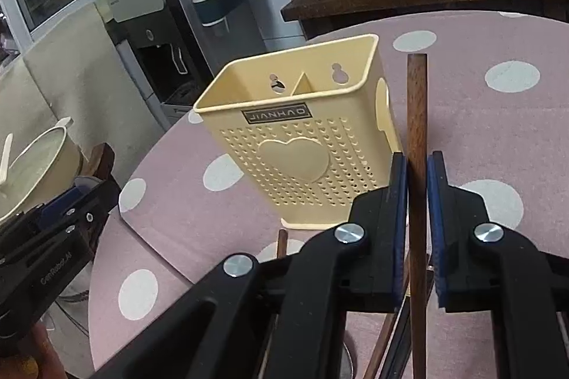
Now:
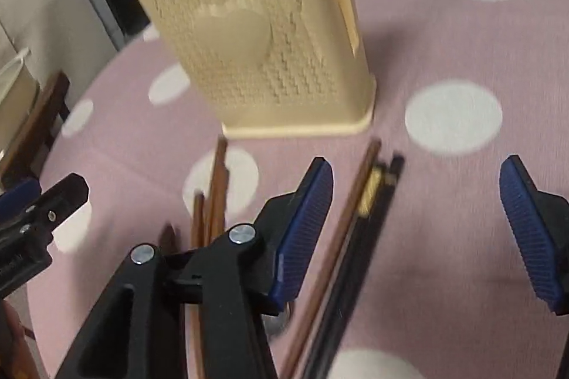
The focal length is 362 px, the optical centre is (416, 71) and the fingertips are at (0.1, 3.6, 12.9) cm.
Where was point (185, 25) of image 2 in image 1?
[251, 151]
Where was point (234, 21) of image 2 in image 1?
[296, 148]
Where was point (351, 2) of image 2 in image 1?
[391, 120]
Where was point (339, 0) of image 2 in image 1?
[383, 128]
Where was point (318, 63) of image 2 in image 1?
[369, 181]
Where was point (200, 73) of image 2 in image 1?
[264, 183]
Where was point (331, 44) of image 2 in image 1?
[379, 166]
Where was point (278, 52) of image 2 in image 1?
[335, 173]
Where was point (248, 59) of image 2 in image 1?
[307, 177]
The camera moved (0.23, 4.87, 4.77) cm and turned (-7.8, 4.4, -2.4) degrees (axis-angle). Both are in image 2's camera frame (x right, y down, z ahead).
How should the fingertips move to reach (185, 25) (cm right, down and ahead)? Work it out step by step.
Same point in image 1: (251, 151)
Lens distortion: too large to triangulate
Estimated depth ≈ 19.7 cm
Right of the camera ≈ -14.9 cm
Down from the camera ≈ -3.0 cm
Offset = (right, down, depth) - fingertips = (-14.9, -3.0, 19.7) - (0.1, 3.6, 12.9) = (-15.0, -6.6, 6.8) cm
Between the fingers? no
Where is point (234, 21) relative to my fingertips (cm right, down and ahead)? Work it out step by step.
Same point in image 1: (296, 148)
Lens distortion: too large to triangulate
Estimated depth ≈ 19.5 cm
Right of the camera ≈ -10.8 cm
Down from the camera ≈ -3.0 cm
Offset = (right, down, depth) - fingertips = (-10.8, -3.0, 19.5) - (0.1, 3.6, 12.9) = (-10.9, -6.6, 6.6) cm
Between the fingers? no
